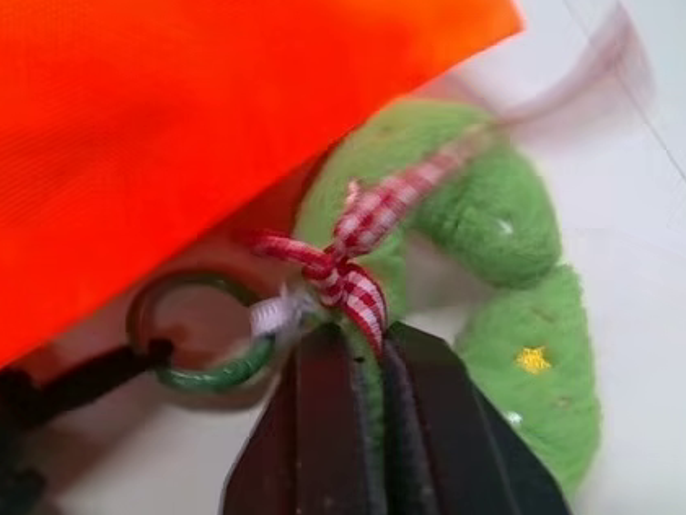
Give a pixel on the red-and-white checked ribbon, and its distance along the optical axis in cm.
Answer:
(343, 264), 9.2 cm

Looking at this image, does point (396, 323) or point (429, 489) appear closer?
point (429, 489)

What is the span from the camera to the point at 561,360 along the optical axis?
106mm

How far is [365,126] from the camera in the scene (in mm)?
108

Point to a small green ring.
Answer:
(207,336)

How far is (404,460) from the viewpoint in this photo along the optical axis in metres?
0.068

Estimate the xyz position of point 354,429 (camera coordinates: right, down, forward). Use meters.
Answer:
(0.001, 0.018, 0.068)

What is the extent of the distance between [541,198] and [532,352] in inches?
1.05

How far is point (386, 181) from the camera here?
0.100 metres

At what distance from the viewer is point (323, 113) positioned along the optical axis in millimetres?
118

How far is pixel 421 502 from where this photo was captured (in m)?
0.063

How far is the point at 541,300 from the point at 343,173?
4.0 cm

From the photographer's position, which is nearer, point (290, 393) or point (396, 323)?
point (290, 393)

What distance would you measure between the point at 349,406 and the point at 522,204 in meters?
0.054

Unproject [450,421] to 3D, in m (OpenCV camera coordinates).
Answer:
(0.012, 0.018, 0.070)

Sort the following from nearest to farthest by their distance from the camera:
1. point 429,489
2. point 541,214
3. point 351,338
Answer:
point 429,489, point 351,338, point 541,214

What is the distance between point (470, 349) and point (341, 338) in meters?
0.029

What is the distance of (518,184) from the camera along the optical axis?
110 mm

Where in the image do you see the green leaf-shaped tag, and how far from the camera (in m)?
(514, 308), 0.108 m

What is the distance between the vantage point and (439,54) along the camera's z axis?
0.455 ft
